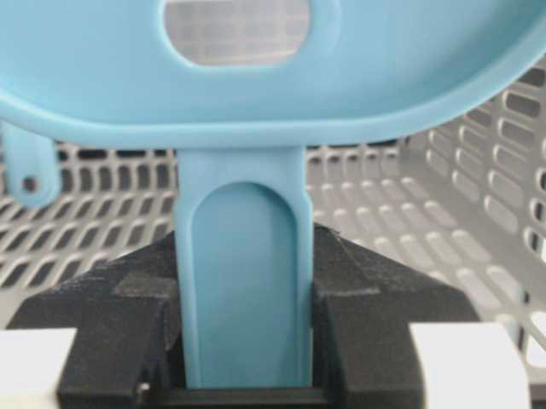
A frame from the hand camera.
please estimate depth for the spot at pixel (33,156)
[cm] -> 30.7 cm
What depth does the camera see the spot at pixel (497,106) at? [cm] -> 31.0 cm
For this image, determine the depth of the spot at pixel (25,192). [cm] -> 31.2 cm
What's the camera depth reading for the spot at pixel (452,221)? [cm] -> 34.8 cm
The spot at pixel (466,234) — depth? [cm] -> 33.3 cm
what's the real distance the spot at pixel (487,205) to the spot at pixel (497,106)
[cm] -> 5.8 cm
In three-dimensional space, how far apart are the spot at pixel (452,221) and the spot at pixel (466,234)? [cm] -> 1.7 cm
